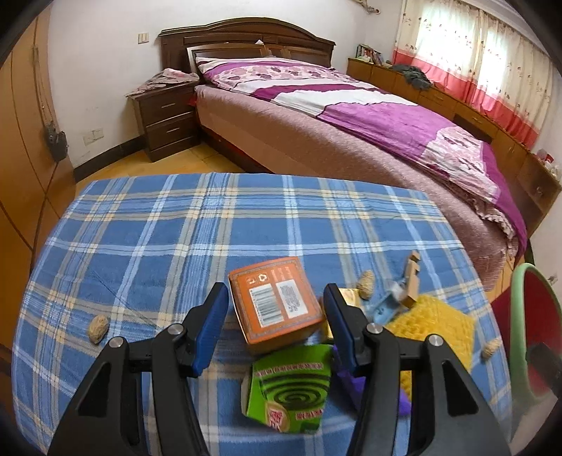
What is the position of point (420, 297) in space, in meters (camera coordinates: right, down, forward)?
(0.123, 0.057, 0.152)

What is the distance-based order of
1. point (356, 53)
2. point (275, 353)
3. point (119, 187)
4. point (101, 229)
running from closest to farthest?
point (275, 353)
point (101, 229)
point (119, 187)
point (356, 53)

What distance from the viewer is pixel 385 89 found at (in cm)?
221.1

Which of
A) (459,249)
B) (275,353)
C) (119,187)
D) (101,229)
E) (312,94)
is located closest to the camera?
(275,353)

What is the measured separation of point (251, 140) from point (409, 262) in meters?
0.990

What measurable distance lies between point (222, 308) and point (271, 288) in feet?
0.093

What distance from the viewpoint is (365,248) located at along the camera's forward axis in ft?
0.673

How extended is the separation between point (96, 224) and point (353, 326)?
27.8 centimetres

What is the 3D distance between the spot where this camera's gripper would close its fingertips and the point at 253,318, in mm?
32

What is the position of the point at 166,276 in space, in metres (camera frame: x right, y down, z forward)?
(-0.096, 0.038, 0.164)

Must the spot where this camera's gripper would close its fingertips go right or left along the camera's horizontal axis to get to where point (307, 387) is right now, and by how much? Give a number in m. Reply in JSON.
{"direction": "right", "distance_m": 0.018}

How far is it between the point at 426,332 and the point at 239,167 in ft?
4.177

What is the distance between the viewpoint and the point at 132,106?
1156mm

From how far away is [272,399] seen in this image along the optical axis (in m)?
0.106

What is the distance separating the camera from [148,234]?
192 millimetres

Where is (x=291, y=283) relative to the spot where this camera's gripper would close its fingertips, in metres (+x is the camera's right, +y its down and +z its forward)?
(0.007, -0.006, -0.014)

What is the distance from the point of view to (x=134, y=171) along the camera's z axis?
1232 millimetres

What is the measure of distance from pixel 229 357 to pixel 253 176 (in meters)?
0.210

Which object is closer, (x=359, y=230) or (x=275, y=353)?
(x=275, y=353)

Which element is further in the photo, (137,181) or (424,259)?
(137,181)

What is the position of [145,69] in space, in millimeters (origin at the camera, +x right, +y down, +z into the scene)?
(-1000, -1217, 1033)

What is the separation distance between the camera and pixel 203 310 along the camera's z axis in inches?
3.55

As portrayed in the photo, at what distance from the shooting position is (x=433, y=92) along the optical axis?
1.742m

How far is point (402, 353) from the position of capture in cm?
6.4

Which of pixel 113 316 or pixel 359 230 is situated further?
pixel 359 230

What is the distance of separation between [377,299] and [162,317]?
0.581 ft

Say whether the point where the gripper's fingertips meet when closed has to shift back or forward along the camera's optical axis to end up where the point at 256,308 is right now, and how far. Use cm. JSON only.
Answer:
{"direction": "back", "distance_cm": 2.5}
